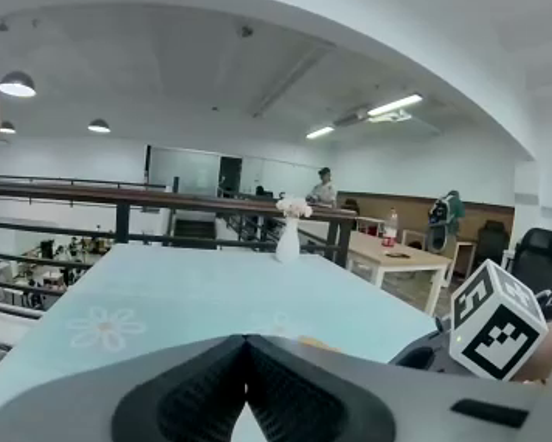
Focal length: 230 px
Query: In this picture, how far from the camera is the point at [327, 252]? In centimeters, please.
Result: 142.4 centimetres.
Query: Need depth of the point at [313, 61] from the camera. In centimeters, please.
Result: 347.5 centimetres.
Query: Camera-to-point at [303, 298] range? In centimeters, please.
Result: 68.0 centimetres.
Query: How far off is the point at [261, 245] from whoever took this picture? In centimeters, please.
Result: 131.5 centimetres.
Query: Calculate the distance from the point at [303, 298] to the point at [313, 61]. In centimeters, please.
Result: 404.7 centimetres.
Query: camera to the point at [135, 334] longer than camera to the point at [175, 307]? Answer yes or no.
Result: No.
